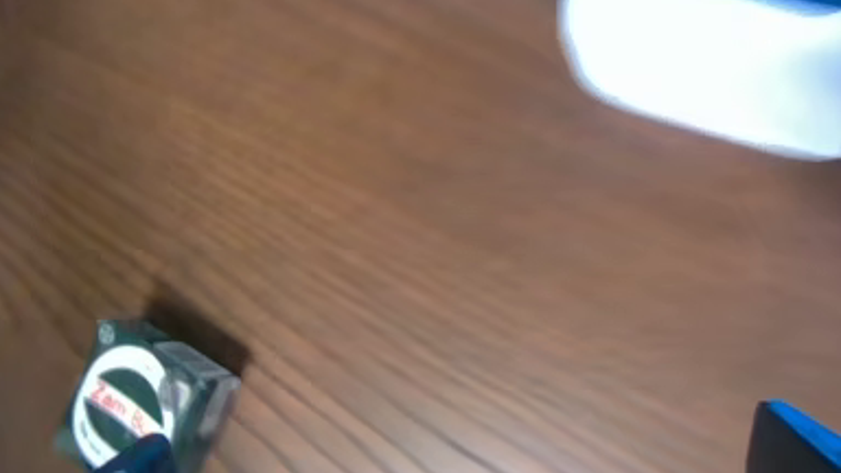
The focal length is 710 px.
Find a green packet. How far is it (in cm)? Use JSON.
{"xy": [152, 390], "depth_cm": 28.9}
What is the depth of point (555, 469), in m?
0.246
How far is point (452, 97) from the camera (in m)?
0.282
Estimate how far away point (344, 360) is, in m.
0.285
